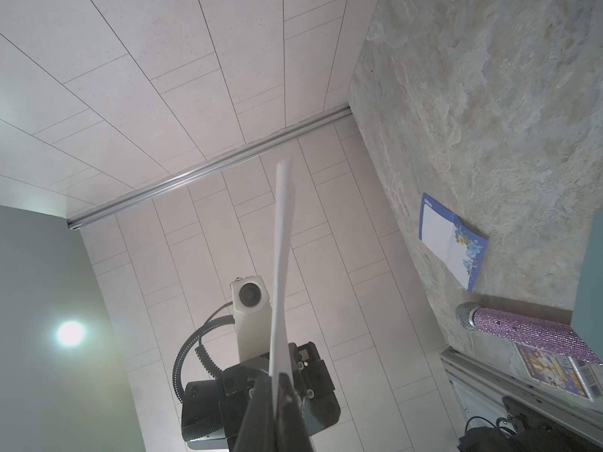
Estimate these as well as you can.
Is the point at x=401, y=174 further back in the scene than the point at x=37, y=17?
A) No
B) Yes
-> B) Yes
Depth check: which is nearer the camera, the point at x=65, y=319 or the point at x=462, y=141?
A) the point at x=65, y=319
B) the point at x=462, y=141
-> B) the point at x=462, y=141
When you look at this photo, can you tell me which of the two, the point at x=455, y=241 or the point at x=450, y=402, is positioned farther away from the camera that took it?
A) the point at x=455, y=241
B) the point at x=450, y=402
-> B) the point at x=450, y=402
